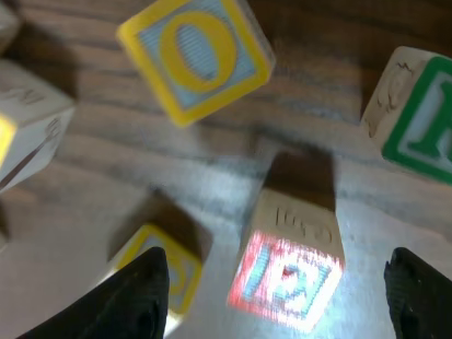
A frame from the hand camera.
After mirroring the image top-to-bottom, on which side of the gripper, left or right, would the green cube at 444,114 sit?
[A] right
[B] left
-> [A] right
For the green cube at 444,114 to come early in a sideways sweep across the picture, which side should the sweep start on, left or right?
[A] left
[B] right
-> [B] right
